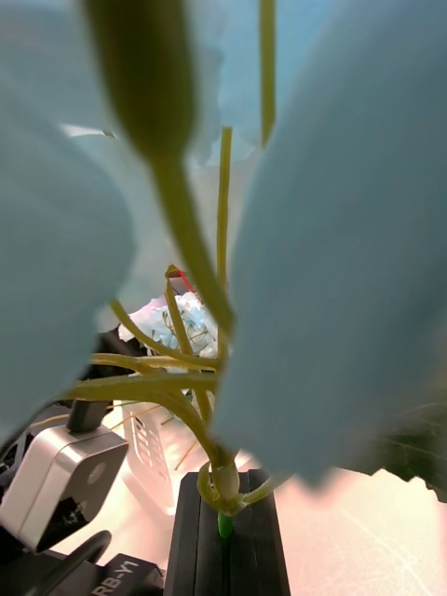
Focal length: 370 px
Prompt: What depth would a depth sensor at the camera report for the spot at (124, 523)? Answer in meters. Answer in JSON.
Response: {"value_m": 0.551}

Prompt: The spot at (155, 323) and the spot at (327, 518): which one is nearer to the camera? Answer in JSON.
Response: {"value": "spot at (327, 518)"}

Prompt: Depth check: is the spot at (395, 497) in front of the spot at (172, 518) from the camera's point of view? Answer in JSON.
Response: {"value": true}

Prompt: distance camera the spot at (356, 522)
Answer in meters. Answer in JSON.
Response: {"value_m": 0.393}

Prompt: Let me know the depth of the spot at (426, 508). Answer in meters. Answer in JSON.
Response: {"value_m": 0.372}

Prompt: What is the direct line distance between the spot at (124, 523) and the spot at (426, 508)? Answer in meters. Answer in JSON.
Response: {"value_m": 0.419}

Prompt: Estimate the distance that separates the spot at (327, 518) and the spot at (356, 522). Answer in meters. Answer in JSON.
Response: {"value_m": 0.033}

